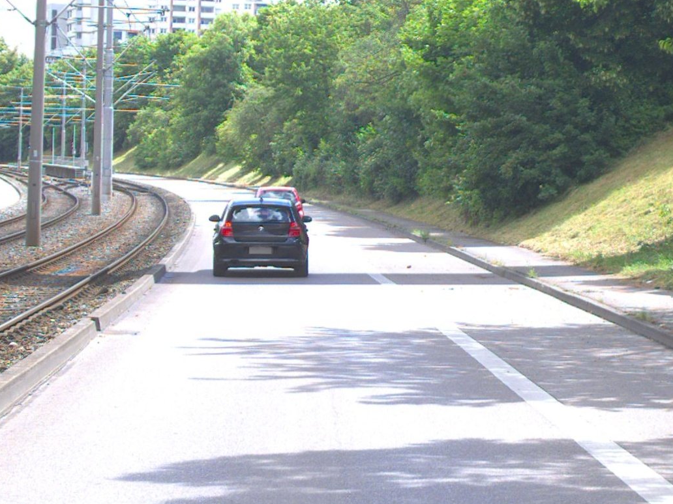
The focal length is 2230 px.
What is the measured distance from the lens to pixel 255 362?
21.3 meters

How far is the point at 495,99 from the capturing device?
58.4m

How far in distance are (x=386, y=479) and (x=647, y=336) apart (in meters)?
13.3

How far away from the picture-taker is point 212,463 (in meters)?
13.2

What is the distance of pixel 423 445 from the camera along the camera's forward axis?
47.1 feet

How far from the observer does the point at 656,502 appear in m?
11.7

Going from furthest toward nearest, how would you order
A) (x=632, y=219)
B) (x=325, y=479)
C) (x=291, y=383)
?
(x=632, y=219) > (x=291, y=383) > (x=325, y=479)

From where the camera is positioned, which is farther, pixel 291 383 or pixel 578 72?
pixel 578 72

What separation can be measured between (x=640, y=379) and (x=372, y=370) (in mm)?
2431

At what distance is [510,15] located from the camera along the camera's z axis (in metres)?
61.3

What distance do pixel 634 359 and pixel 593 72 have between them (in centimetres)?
3702

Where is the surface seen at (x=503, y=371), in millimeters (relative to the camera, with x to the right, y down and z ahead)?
(1499, 1067, 20016)

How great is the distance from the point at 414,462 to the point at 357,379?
5.72 m

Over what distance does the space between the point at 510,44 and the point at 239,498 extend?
51.6 m

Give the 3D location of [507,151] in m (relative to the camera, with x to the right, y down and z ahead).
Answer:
(4.51, -2.65, 58.92)

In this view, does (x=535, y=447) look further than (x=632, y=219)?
No

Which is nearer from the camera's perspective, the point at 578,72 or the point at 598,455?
the point at 598,455

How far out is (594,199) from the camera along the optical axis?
185 feet

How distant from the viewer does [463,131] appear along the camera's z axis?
71.0m

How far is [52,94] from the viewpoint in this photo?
179ft

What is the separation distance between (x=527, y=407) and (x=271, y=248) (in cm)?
2237

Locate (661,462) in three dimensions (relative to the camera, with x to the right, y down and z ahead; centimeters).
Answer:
(195, 126, 1341)

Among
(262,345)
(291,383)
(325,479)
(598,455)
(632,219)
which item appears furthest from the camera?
(632,219)
